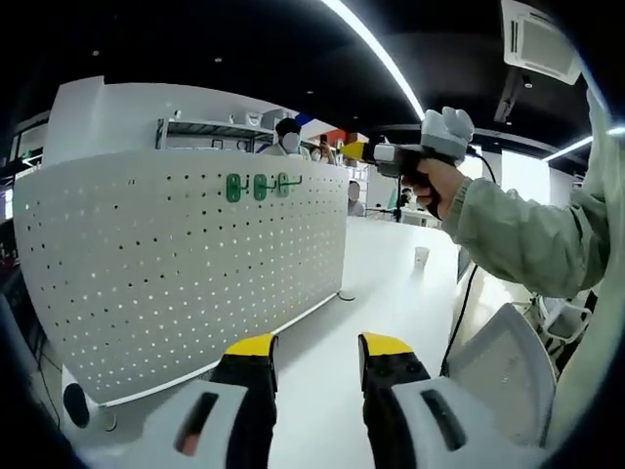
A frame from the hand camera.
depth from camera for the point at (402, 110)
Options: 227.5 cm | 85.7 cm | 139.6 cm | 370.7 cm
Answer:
370.7 cm
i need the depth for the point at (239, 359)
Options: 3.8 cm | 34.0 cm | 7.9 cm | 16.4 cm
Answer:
7.9 cm
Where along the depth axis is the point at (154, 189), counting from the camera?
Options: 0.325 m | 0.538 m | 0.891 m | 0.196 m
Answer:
0.196 m
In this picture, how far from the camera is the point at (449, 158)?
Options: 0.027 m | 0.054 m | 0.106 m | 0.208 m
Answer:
0.208 m
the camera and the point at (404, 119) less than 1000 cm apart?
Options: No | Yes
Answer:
Yes
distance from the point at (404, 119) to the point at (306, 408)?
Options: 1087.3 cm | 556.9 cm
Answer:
556.9 cm
